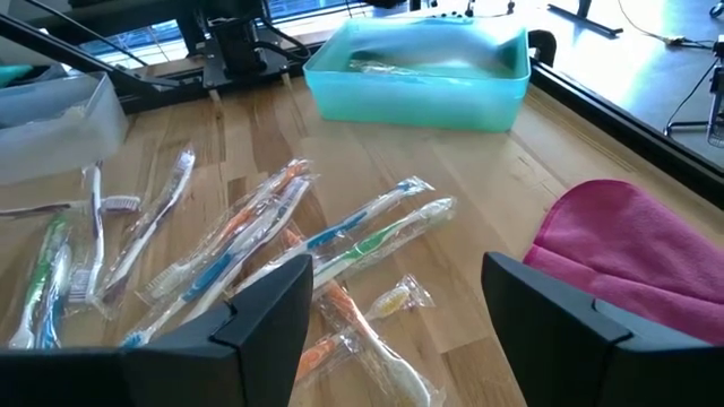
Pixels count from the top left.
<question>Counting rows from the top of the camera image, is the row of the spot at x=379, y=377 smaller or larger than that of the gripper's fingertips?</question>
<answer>larger</answer>
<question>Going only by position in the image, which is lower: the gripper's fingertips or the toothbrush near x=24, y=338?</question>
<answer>the toothbrush near x=24, y=338</answer>
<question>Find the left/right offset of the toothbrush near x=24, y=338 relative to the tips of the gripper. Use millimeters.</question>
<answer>left 261 millimeters</answer>
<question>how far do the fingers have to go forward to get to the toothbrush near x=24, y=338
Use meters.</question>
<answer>0.115 meters</answer>
